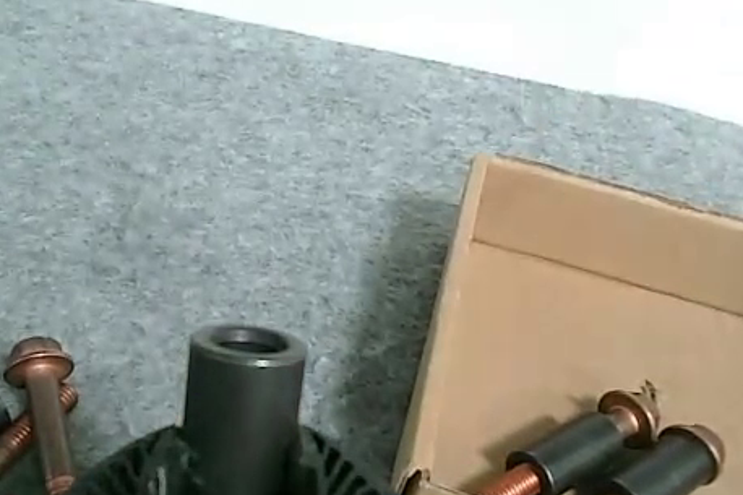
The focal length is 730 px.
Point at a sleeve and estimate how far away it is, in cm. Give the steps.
Position in the image: (240, 439)
Edge pixels: (187, 440), (299, 453)
Span in the image = sqrt((299 - 187)**2 + (453 - 440)**2) = 113 px
Actual span ~ 1.9 cm
Depth = focal length * actual span / span in the image = 730 * 1.9 / 113 = 12.3 cm
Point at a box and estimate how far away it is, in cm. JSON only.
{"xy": [610, 229], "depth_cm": 28.7}
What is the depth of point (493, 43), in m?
0.410
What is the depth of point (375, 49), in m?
0.421
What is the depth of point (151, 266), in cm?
27.7
